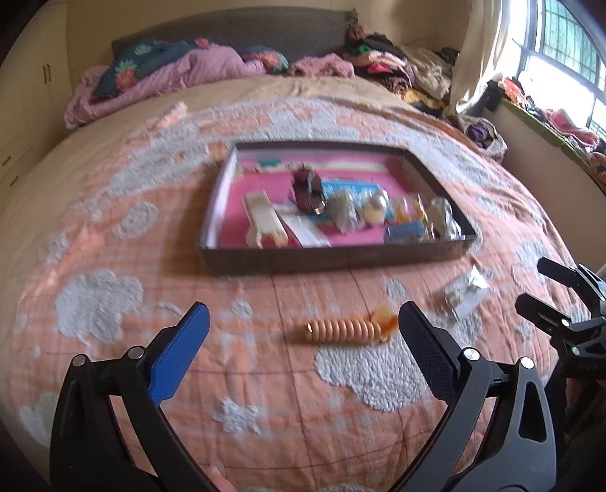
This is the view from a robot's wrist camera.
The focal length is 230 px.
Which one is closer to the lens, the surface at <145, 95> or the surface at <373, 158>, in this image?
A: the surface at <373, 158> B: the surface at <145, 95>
A
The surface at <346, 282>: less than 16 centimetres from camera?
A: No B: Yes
A
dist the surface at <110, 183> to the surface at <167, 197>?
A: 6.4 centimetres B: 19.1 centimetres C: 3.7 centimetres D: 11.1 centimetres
B
